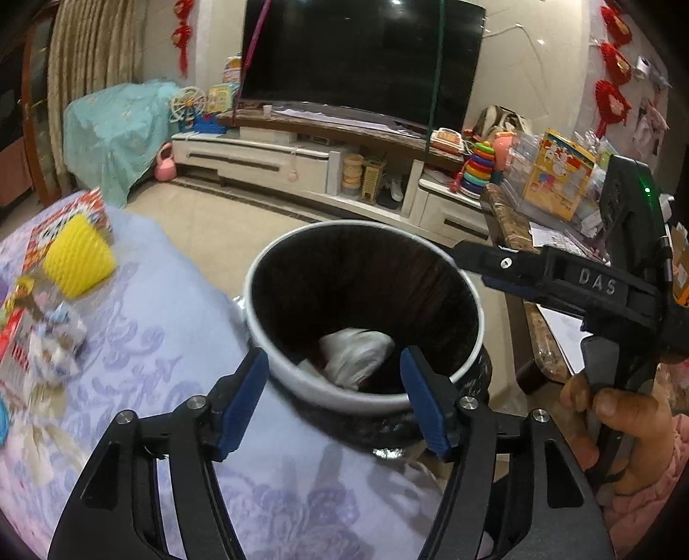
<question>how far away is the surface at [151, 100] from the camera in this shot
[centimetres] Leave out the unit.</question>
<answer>113.8</answer>
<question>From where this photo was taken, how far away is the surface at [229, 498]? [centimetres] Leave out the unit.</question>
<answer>11.1</answer>
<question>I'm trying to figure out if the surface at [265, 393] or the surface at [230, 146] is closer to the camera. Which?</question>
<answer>surface at [265, 393]</answer>
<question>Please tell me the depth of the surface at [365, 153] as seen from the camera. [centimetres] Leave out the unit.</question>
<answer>114.1</answer>
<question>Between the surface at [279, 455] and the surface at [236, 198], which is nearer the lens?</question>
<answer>surface at [279, 455]</answer>
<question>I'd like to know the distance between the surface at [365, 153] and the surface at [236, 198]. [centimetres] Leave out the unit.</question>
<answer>73.4</answer>
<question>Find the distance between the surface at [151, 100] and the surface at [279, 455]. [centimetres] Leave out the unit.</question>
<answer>203.0</answer>
